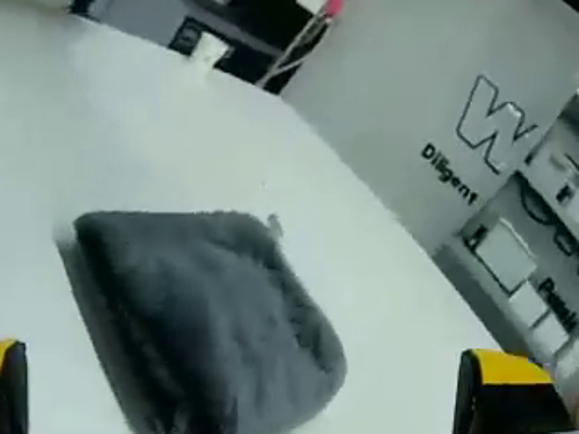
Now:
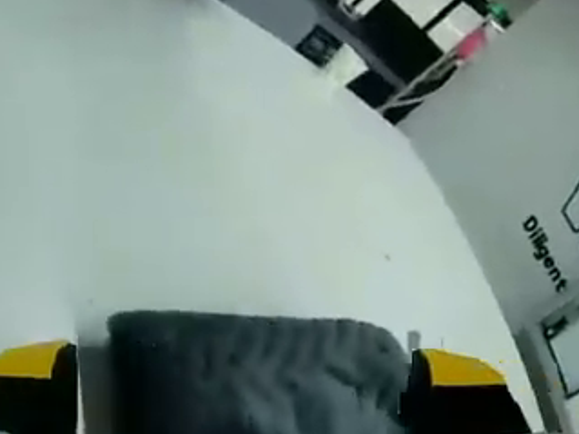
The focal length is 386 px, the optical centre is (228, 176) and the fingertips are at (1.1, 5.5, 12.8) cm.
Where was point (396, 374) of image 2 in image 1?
[258, 239]
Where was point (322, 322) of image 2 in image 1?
[202, 216]
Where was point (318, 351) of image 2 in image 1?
[204, 231]
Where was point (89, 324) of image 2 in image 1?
[61, 230]
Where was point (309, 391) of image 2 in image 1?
[206, 256]
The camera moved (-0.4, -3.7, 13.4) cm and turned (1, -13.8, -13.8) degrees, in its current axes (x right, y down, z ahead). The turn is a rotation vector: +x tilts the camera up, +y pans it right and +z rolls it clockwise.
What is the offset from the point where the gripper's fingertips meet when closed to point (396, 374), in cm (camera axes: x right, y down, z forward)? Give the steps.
Match in image 1: (258, 239)
Lens distortion: too large to triangulate
Estimated depth ≈ 19.3 cm
Right of the camera ≈ 10.0 cm
Down from the camera ≈ 11.9 cm
From the fingertips = (right, down, depth) - fingertips = (10.0, 11.9, 19.3) - (1.1, 5.5, 12.8) = (8.9, 6.4, 6.5) cm
Between the fingers? no
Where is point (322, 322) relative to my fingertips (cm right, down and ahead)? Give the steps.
Match in image 1: (202, 216)
Lens distortion: too large to triangulate
Estimated depth ≈ 20.2 cm
Right of the camera ≈ 5.3 cm
Down from the camera ≈ 8.2 cm
From the fingertips = (right, down, depth) - fingertips = (5.3, 8.2, 20.2) - (1.1, 5.5, 12.8) = (4.2, 2.7, 7.4) cm
Between the fingers? no
